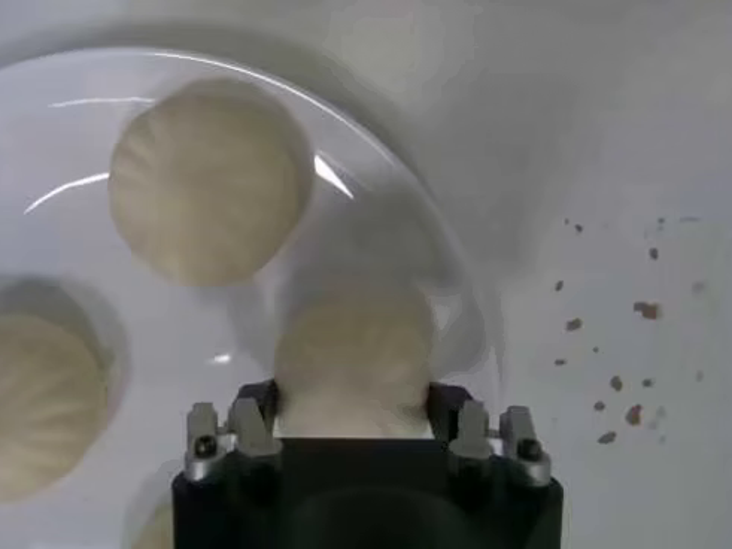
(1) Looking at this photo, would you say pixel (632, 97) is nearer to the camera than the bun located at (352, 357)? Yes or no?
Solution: no
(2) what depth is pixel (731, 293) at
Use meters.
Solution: I'd estimate 0.275 meters.
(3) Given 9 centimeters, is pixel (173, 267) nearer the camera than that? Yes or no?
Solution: no
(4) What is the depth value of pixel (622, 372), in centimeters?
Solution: Somewhere near 26.9 centimeters.
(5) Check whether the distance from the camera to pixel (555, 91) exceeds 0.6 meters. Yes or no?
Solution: no
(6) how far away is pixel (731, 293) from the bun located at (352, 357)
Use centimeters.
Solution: I'd say 21.0 centimeters.
